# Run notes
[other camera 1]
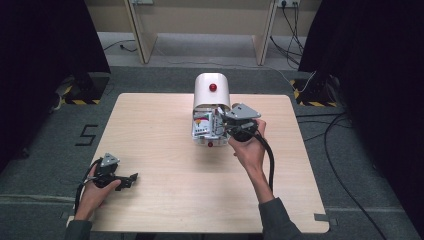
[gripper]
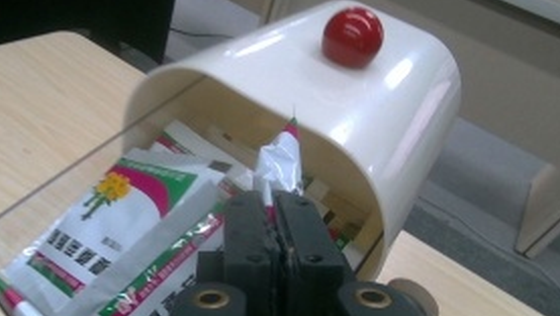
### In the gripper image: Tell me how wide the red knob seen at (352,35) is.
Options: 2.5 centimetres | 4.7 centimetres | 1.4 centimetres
2.5 centimetres

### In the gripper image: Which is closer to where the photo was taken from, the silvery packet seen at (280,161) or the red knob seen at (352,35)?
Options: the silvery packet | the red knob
the silvery packet

